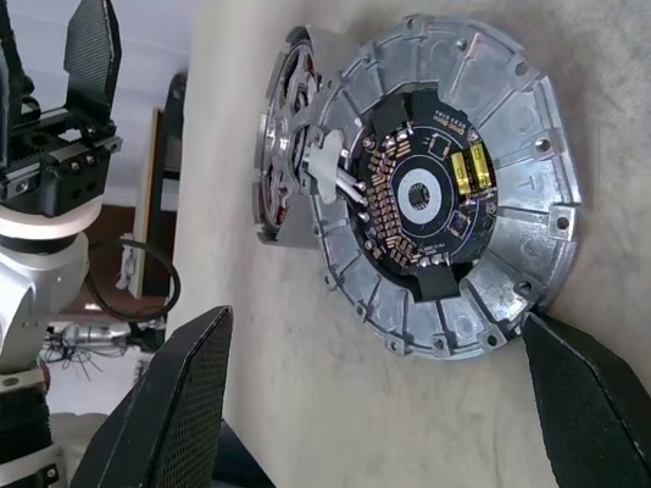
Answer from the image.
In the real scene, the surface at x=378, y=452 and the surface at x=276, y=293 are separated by 0.120m, point to point.
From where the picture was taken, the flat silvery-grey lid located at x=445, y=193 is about 0.121m away.
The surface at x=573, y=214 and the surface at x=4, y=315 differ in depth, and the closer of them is the surface at x=573, y=214.
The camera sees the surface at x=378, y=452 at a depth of 0.167m.
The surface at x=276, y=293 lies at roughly 0.267m from the camera.
